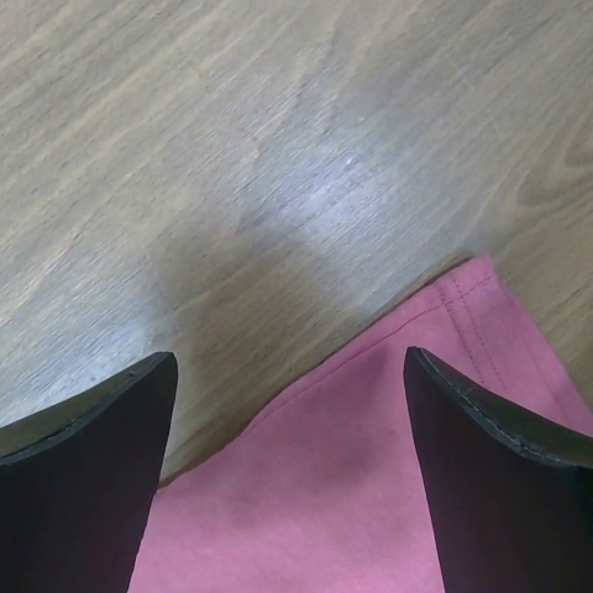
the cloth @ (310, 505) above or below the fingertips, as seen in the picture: below
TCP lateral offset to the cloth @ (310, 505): right by 0.7cm
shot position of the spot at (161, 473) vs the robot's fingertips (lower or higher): lower
